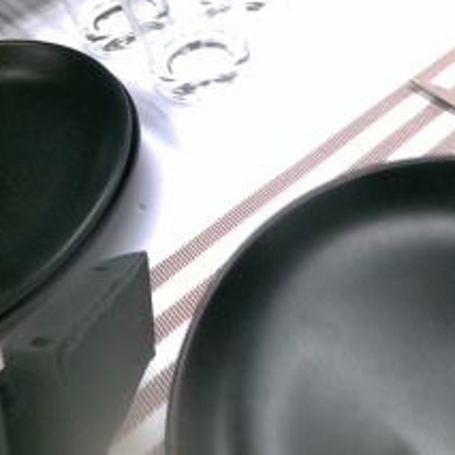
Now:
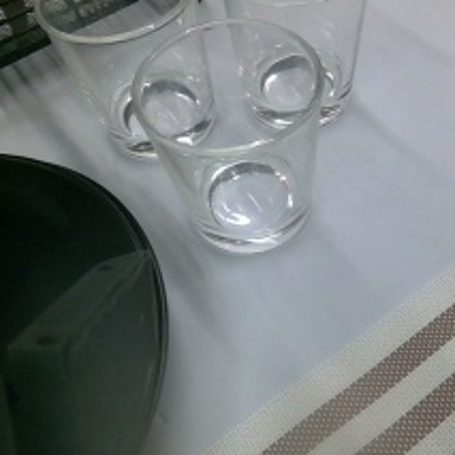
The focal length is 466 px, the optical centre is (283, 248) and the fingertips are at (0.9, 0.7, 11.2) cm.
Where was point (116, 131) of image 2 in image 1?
[89, 32]
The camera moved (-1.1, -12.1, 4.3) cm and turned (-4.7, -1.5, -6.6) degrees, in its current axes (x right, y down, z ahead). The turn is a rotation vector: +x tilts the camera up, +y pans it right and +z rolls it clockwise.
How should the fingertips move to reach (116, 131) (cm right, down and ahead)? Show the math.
Same point in image 1: (89, 32)
Lens distortion: small
With the camera's turn undone = (89, 32) rotated by (4.7, 1.5, 6.6) degrees = (124, -35)
Shift in y = -35 - 131 = -166 px
Pixels from centre = -35 - 248 = -283 px
Depth = (focal length · move down - pixels from centre · move ahead) / shift = (466 · (-12.1) - (-283) · 4.3) / (-166) = (-5638.6 - (-1216.9)) / (-166) = -4421.7 / (-166) = 26.6 cm
Right of the camera = (x - centre x) · depth / focal length = (116 - 283) · 26.6 / 466 = -9.5 cm
Down from the camera = (y - centre y) · depth / focal length = (131 - 248) · 26.6 / 466 = -6.7 cm
From the fingertips = (right, down, depth) - fingertips = (-9.5, -6.7, 26.6) - (0.9, 0.7, 11.2) = (-10.4, -7.4, 15.4) cm
Would closing now pinch that exact spot? no
